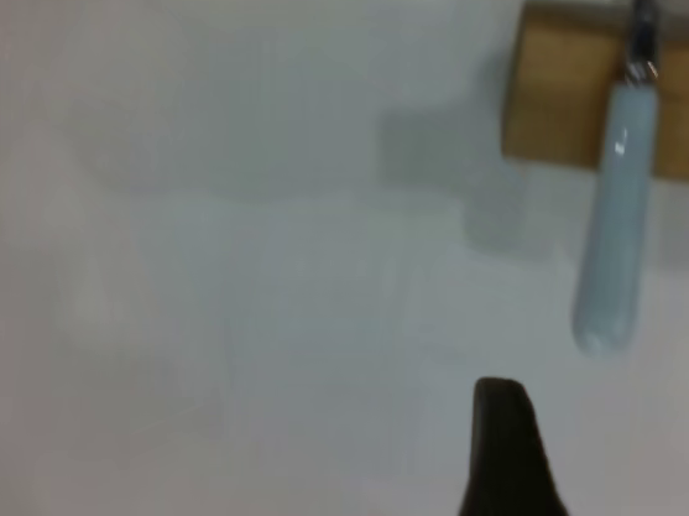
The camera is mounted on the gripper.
The depth at the pale handle @ 605,318 is 175 millimeters.
